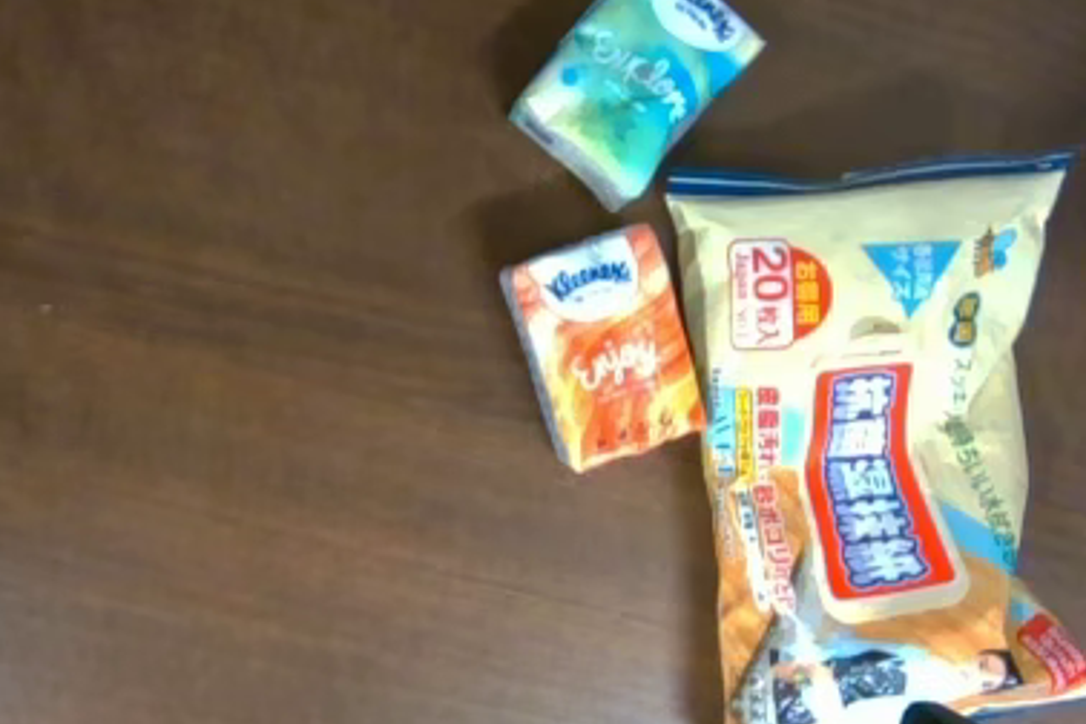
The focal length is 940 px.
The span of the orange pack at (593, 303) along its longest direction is 7.5 cm.
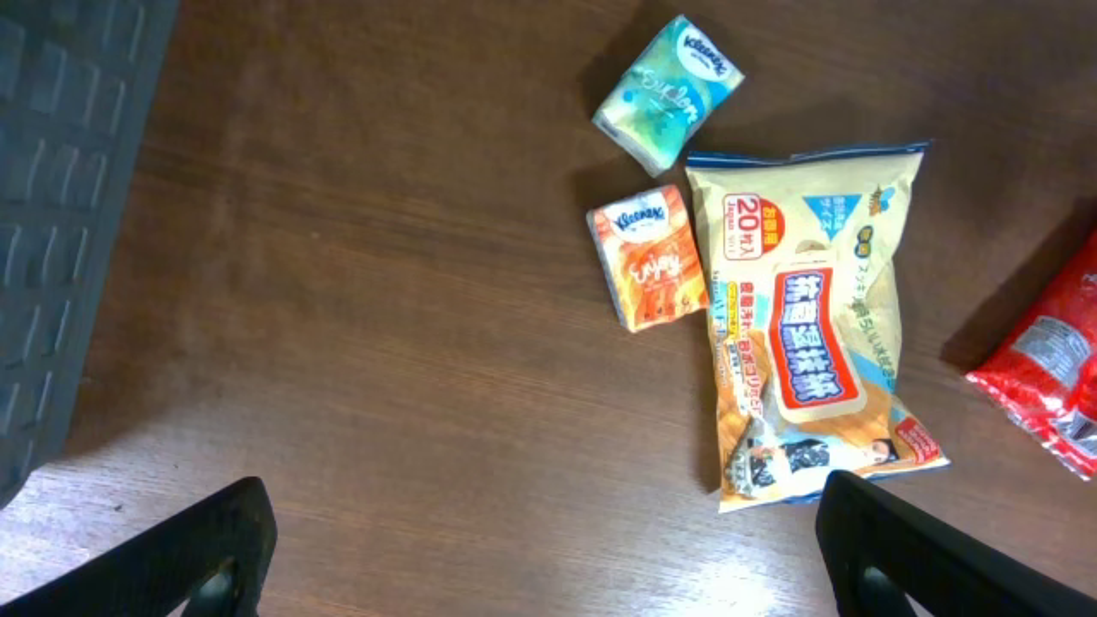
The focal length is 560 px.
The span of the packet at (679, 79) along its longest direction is 7.3 cm.
